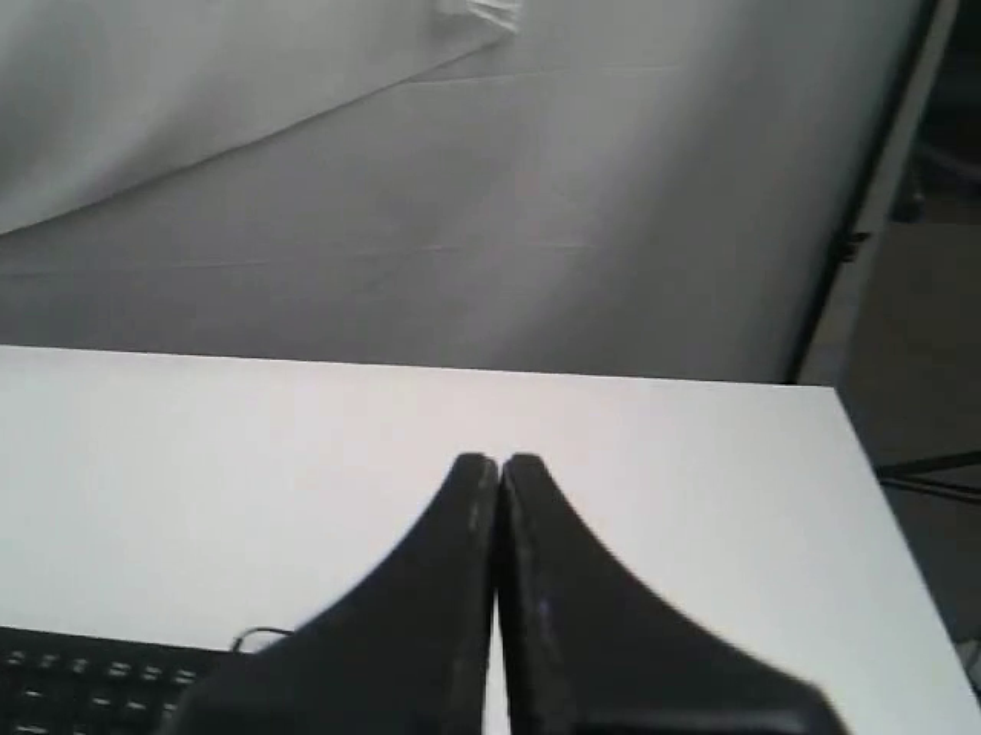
Q1. How far forward until the jaws are level with the keyboard at (66, 685) in m?
A1. 0.220 metres

Q2. What is the two-direction offset between the gripper axis and the keyboard at (66, 685) in m?
A2. 0.226 metres left, 0.245 metres down

